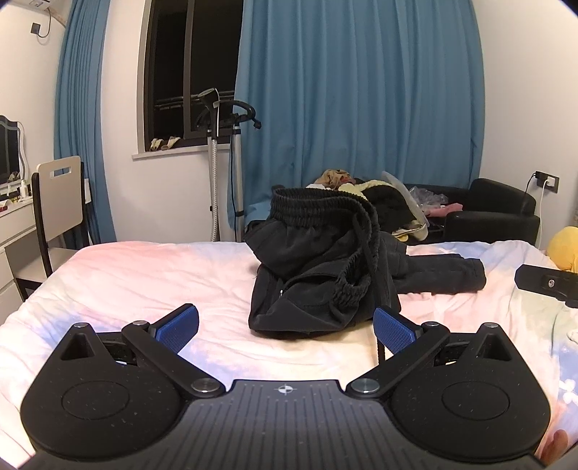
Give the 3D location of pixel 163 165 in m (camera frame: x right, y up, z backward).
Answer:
(-0.778, 0.502, -1.594)

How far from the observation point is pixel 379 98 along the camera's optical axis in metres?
1.400

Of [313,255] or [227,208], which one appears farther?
[227,208]

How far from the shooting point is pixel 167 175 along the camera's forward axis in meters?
1.619

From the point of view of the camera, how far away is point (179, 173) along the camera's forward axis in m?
1.618

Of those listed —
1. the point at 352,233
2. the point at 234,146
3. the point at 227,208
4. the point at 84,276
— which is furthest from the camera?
the point at 227,208

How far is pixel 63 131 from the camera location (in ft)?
4.317

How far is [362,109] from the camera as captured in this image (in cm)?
145.1

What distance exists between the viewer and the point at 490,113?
132.5cm

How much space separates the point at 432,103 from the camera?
1.411 m

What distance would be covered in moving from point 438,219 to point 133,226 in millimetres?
2000

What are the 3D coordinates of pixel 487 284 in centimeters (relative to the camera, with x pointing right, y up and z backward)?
(46.7, -9.5, -49.2)

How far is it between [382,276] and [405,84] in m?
1.511

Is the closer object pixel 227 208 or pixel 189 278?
pixel 189 278

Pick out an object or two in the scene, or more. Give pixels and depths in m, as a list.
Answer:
- pink-and-white rumpled bedsheet (126, 282): 0.500 m

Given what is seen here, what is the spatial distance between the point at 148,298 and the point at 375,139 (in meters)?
1.525

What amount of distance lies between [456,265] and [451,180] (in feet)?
4.767

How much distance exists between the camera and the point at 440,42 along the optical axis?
1.215 m
